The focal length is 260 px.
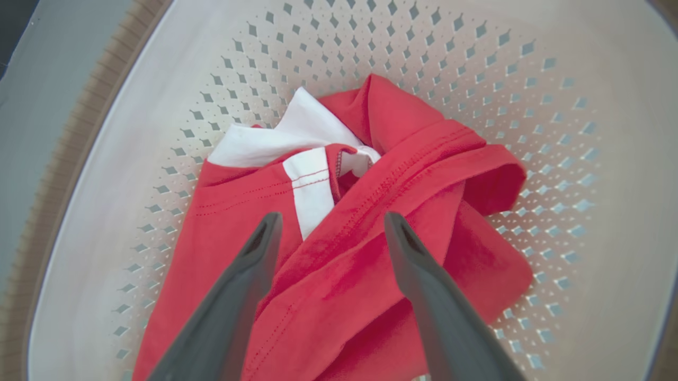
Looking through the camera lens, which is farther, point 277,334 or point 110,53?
point 277,334

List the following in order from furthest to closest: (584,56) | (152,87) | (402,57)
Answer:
(402,57), (152,87), (584,56)

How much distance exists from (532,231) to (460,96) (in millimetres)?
94

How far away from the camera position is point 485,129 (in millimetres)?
171

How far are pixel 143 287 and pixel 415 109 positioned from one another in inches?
8.10

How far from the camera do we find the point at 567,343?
9.9 centimetres

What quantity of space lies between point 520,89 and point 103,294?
26.2 centimetres

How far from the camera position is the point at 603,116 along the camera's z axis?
10.6cm

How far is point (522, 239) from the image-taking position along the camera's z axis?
0.486ft

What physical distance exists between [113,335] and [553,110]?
0.280m

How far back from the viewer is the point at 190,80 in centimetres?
14.7

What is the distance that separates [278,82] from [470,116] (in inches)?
5.62

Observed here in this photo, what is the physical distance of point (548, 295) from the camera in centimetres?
11.8

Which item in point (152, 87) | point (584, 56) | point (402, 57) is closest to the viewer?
point (584, 56)

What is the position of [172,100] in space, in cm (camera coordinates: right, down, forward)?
(-9.4, -5.8, 14.3)

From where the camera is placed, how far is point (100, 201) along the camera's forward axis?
0.424 ft

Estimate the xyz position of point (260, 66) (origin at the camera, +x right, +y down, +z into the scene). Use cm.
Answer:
(-5.5, -9.5, 17.9)

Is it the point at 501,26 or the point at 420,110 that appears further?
the point at 420,110

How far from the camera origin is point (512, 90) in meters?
0.141

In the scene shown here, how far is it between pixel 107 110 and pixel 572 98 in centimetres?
22.3

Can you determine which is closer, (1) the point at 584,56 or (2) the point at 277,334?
(1) the point at 584,56

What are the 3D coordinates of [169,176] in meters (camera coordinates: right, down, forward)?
(-0.106, -0.016, 0.159)

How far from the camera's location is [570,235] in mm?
116
